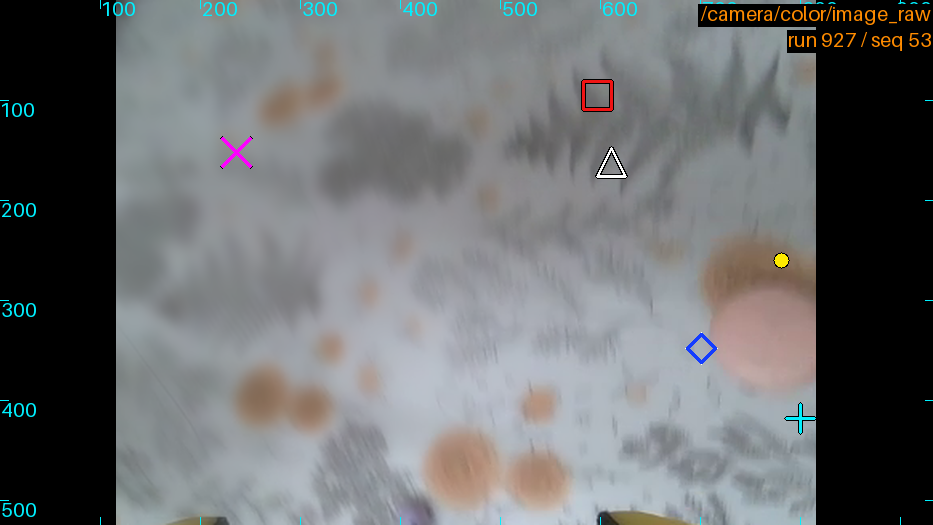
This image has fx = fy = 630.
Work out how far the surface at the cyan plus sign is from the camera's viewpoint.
It's roughly 285 mm from the lens.
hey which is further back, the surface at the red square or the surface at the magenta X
The surface at the magenta X lies farther out.
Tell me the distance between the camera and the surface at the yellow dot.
It's 317 mm away.
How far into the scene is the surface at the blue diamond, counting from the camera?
About 312 mm.
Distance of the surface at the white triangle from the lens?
372 mm from the camera.
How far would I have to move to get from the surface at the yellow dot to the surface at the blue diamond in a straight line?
Around 57 mm.
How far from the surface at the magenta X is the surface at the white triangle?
Approximately 297 mm.
